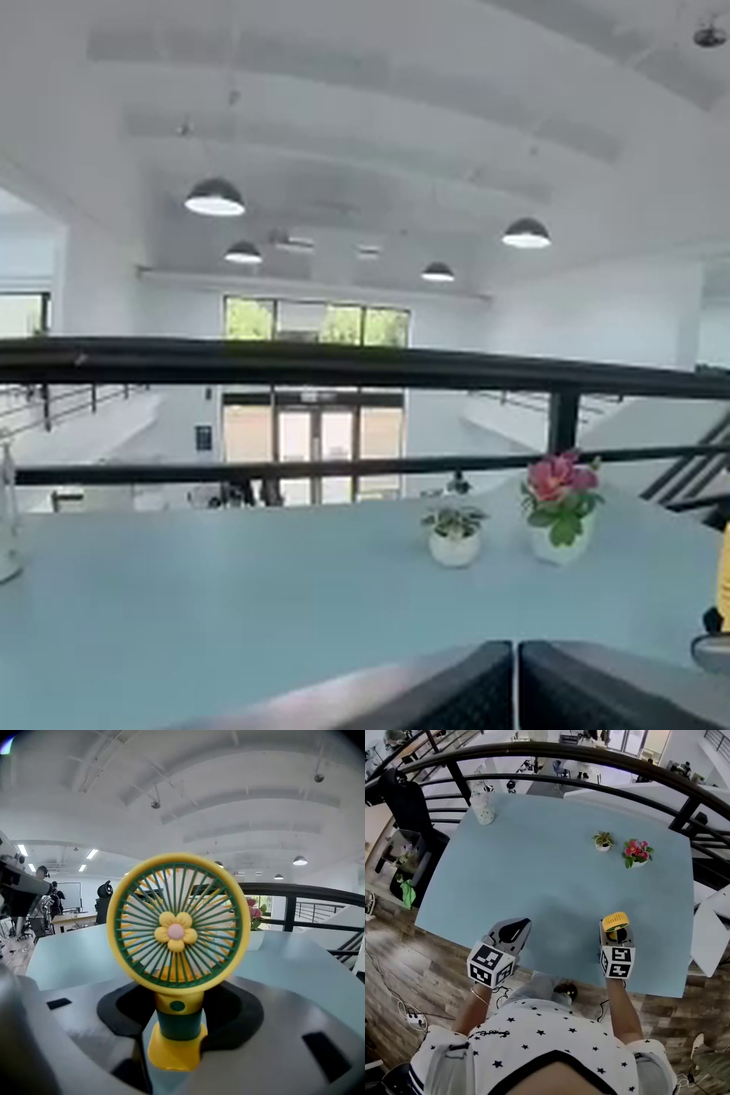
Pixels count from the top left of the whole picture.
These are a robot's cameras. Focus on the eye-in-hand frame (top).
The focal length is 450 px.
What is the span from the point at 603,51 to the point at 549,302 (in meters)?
3.52

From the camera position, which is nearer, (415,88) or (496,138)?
(415,88)

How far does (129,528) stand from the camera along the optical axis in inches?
25.08

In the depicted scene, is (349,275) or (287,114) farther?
(349,275)

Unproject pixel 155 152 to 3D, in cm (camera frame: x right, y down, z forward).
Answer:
(-255.9, -250.3, 532.2)

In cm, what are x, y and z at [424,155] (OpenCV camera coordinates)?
(62.2, -255.7, 534.9)

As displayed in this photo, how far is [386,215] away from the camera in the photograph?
22.189 ft

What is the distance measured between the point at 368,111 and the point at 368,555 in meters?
4.96

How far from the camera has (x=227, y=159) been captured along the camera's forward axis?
18.146 ft

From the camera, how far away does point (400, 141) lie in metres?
5.13

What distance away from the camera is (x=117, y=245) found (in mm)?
6138

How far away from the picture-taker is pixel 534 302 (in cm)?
630.5

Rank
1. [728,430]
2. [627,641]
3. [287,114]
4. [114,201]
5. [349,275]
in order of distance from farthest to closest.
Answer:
[349,275]
[114,201]
[287,114]
[728,430]
[627,641]

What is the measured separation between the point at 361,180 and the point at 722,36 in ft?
15.82

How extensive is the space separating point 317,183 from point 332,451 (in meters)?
4.34

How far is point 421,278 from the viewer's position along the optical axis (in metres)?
7.25

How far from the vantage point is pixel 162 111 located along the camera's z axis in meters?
4.56

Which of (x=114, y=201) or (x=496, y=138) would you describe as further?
(x=114, y=201)

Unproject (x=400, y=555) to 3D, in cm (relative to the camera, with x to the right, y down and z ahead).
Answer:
(3.8, 24.7, 55.7)

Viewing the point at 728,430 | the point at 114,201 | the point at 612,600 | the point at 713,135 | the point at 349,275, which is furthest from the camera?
the point at 349,275

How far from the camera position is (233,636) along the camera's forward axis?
1.283 ft

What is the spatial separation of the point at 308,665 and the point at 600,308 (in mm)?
5550

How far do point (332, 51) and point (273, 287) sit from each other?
140.56 inches
